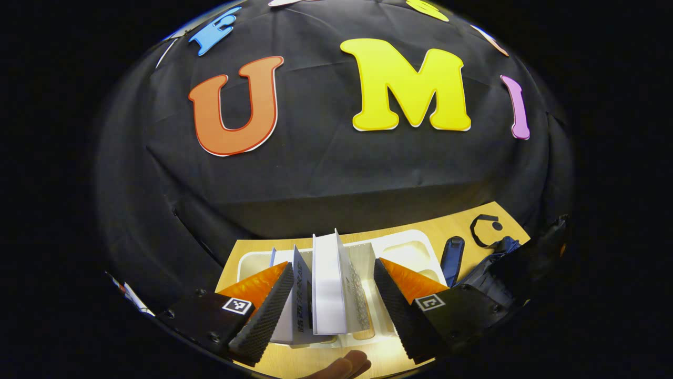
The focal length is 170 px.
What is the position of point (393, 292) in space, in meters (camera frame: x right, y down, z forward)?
(0.041, 0.080, 0.093)

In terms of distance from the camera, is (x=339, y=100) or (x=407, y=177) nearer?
(x=339, y=100)

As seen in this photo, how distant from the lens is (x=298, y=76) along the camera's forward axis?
0.929 ft

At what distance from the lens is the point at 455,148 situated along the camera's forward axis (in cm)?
36.4

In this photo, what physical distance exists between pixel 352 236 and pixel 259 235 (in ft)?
1.057

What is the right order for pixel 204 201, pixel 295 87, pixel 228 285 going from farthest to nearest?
pixel 204 201
pixel 228 285
pixel 295 87

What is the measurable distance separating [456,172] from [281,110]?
0.510m

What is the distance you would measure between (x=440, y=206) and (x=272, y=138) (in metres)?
0.563

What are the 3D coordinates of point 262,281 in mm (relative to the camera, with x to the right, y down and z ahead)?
(-56, 78, 102)

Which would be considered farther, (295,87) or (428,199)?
(428,199)

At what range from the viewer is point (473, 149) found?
13.80 inches

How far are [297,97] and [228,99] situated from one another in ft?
0.617

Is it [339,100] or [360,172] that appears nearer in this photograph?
[339,100]

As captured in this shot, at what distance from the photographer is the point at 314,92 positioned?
31.0 centimetres

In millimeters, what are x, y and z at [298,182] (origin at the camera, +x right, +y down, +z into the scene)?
(-94, -28, 421)

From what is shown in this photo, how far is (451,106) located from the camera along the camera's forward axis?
11.92 inches

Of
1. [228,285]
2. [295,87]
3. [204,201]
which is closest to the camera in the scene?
[295,87]

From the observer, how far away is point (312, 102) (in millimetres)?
322

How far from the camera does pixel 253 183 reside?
0.417 metres

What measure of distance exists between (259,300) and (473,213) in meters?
0.748

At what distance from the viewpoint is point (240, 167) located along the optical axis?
390 millimetres

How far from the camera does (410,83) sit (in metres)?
0.287

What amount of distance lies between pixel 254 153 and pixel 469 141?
597mm
